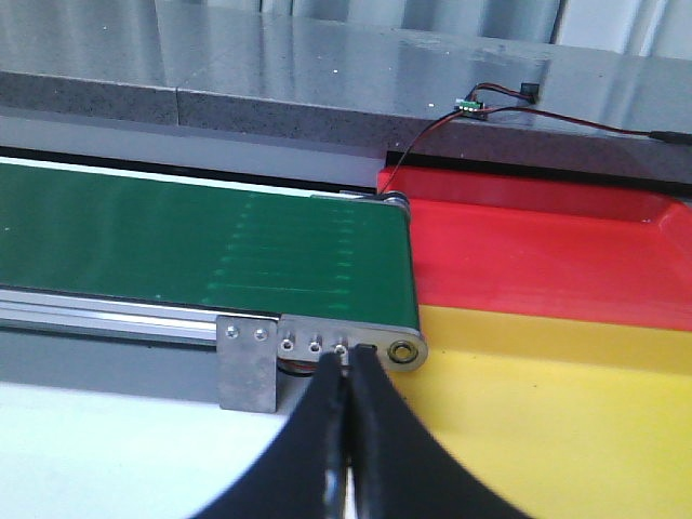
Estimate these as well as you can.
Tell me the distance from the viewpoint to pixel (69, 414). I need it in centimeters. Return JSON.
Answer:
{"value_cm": 30.7}
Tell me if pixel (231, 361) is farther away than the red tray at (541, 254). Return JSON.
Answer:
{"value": false}
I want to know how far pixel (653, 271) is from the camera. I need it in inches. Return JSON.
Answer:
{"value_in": 19.7}
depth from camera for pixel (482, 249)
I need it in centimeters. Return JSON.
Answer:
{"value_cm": 50.7}
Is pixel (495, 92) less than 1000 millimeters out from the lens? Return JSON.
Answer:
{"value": true}
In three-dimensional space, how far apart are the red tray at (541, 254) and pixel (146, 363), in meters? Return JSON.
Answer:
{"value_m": 0.362}
